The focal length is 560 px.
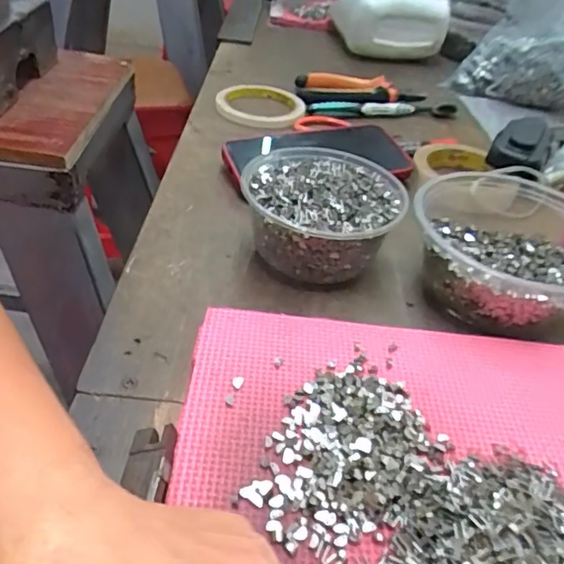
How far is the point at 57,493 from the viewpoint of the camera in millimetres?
173

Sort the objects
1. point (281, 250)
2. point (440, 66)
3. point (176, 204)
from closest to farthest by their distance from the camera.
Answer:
point (281, 250) < point (176, 204) < point (440, 66)

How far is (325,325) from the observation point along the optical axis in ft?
1.150

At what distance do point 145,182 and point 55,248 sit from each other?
264 millimetres

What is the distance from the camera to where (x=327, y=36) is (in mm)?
889

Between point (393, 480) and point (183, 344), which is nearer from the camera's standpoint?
point (393, 480)

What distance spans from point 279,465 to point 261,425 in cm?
2.4

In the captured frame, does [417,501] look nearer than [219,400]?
Yes

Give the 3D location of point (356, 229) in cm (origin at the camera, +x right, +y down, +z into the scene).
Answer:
(4.7, -3.3, 35.7)

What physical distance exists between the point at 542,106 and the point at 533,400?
1.703 ft

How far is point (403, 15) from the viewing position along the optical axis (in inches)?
29.62

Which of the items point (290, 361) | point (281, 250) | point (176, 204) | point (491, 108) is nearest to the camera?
point (290, 361)

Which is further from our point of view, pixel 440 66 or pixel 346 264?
pixel 440 66

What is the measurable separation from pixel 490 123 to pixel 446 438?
1.851 ft

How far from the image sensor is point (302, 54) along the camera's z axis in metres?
0.949

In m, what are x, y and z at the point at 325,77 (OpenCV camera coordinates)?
(0.050, -0.239, 0.656)

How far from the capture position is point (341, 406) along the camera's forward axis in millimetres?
294

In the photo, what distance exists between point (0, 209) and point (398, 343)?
1.607 ft

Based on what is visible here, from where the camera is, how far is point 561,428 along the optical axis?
304mm

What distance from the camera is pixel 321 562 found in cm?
23.5

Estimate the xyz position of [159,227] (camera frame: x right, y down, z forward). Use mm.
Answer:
(-94, -41, 431)

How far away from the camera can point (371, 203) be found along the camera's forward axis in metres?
0.380

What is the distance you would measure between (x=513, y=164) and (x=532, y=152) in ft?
0.083
